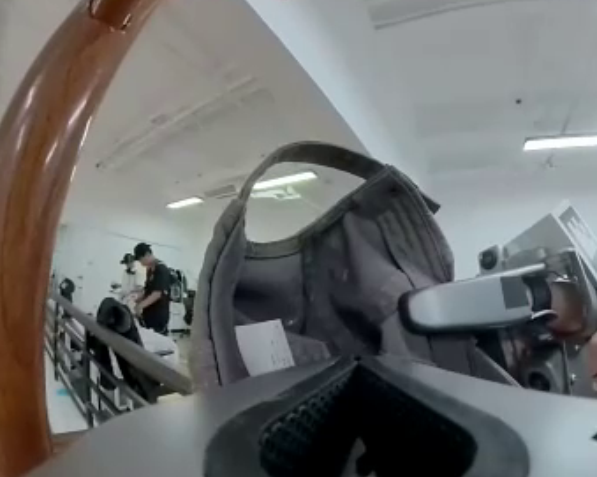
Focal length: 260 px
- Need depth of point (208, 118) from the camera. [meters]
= 3.377
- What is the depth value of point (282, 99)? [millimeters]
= 1132
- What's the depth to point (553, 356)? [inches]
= 4.3
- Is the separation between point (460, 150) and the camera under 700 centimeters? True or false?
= True
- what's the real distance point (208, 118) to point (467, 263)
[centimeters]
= 414.7
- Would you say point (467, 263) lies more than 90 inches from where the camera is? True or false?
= True
